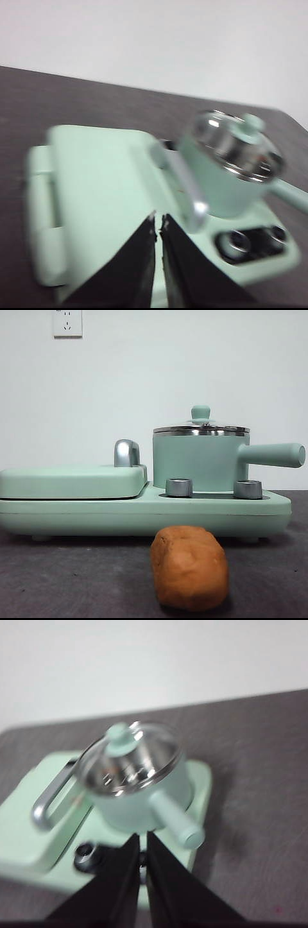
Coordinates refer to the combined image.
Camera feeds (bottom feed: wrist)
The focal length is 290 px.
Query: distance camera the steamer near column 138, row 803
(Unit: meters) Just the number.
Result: 0.366
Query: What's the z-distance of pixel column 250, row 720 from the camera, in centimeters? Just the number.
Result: 64.8
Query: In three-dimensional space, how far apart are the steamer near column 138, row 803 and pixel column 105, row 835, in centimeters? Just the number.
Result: 9.6
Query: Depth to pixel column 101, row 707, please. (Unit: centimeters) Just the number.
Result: 89.5
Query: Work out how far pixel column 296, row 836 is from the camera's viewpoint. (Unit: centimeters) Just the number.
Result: 40.2
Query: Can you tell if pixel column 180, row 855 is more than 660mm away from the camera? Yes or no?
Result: no
